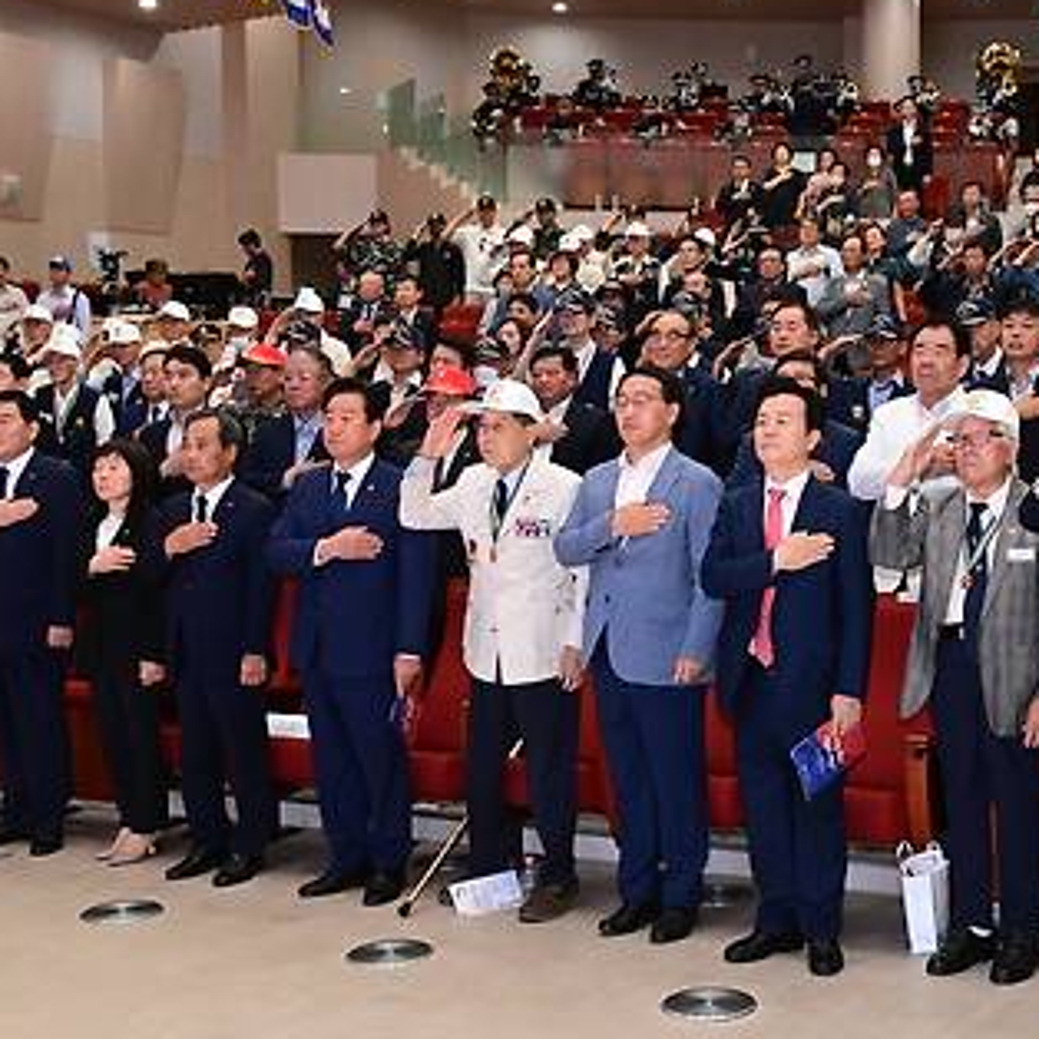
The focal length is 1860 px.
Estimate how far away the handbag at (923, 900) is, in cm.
496.1
